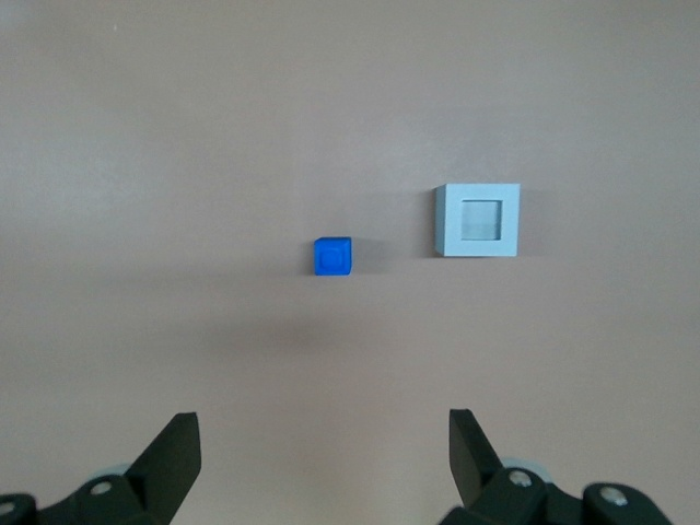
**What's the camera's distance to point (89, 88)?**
0.60 meters

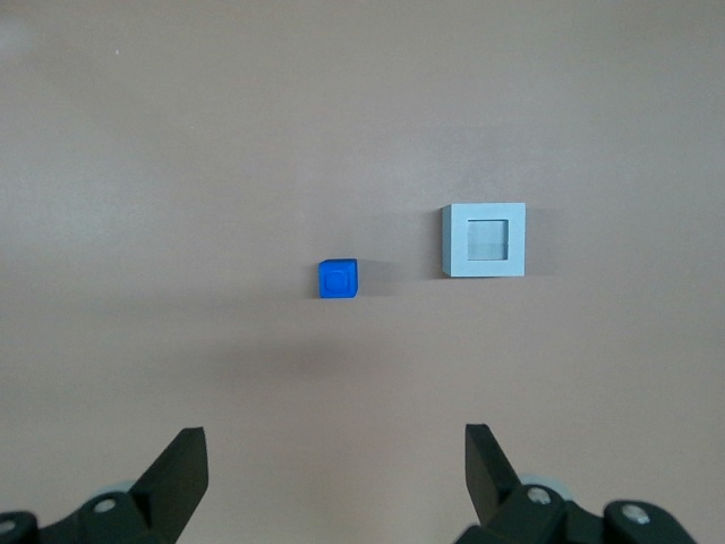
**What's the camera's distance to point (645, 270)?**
0.61 meters

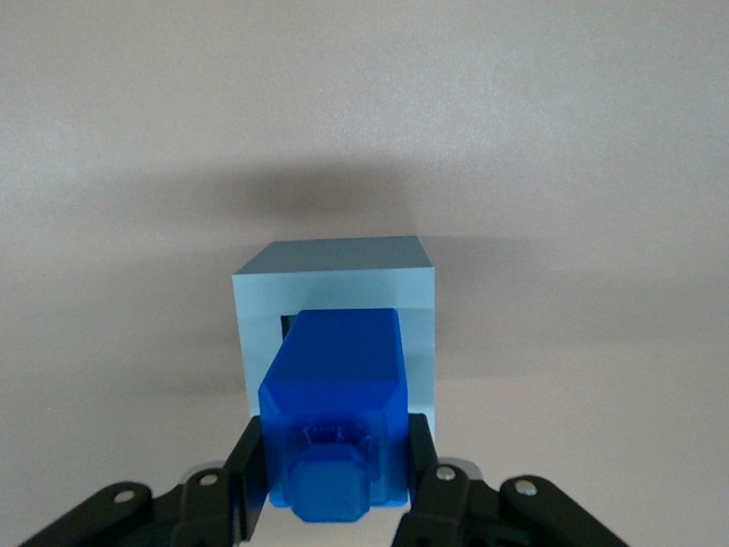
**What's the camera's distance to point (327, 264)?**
0.21 meters

